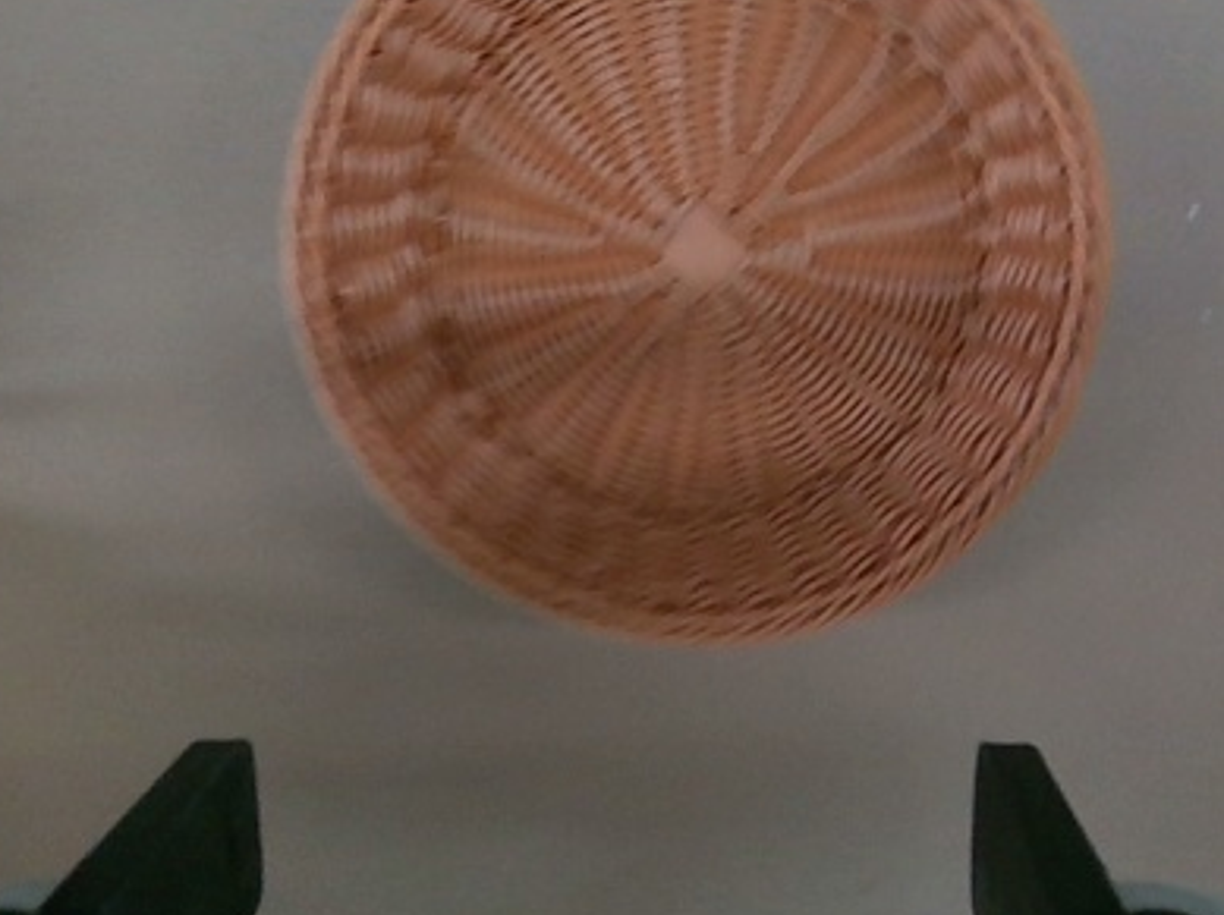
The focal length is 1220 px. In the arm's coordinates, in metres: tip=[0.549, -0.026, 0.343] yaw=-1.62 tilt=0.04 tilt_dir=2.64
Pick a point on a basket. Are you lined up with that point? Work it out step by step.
Basket: pixel (696, 190)
Where the gripper would land: (696, 336)
Gap right in the image ~ 0.000 m
Gap up in the image ~ 0.058 m
Image right, in the arm's axes = (cos(yaw), sin(yaw)) = (cos(-1.62), sin(-1.62)) = (-0.049, -0.999)
Image up, in the arm's axes = (-sin(yaw), cos(yaw)) = (0.999, -0.049)
Move = gap right * image right + gap up * image up = 0.000 * (-0.049, -0.999) + 0.058 * (0.999, -0.049) = (0.058, -0.003) m
Goal = tip + move = (0.549, -0.026) + (0.058, -0.003) = (0.607, -0.029) m
Length of the move = sqrt(0.058**2 + (-0.003)**2) = 0.058 m
Lined up (within 0.02 m)? 0.058 >= 0.02, so no
